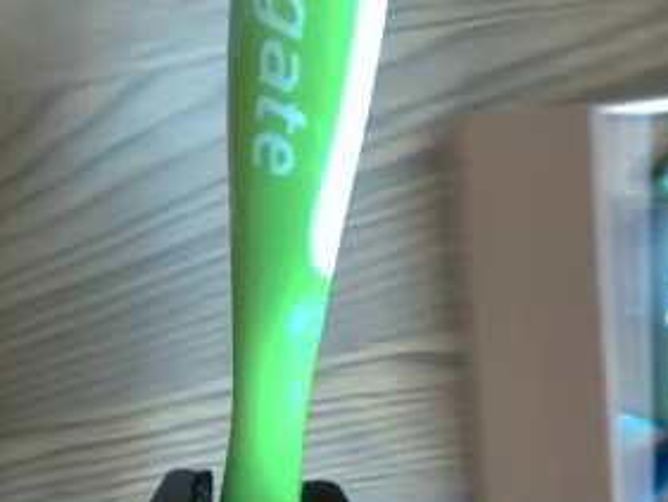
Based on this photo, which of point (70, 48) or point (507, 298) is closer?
point (70, 48)

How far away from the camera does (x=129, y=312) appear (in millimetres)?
285

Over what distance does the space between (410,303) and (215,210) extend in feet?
0.29

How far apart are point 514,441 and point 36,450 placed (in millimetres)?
179

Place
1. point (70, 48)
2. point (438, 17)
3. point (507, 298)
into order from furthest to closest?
point (438, 17) → point (507, 298) → point (70, 48)

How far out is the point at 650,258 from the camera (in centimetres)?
24.0

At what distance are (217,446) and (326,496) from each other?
22.7 centimetres

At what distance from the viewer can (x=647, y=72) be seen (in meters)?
0.34

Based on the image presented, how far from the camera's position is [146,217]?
283 mm

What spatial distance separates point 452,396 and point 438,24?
0.496 ft

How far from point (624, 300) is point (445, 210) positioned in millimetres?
104

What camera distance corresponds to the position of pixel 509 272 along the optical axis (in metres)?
0.28

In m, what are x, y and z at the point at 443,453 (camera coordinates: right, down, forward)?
(0.045, 0.085, 0.333)

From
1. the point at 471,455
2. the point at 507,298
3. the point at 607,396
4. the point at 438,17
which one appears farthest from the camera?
the point at 471,455

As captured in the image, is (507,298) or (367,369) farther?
(367,369)

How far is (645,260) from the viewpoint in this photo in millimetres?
241

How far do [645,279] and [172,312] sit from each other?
162mm

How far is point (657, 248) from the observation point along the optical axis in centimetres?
23.8

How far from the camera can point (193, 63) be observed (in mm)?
281

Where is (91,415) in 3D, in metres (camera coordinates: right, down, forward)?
(-0.092, 0.062, 0.285)

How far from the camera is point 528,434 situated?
0.941ft

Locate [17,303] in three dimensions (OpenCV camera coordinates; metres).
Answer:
(-0.116, 0.019, 0.272)
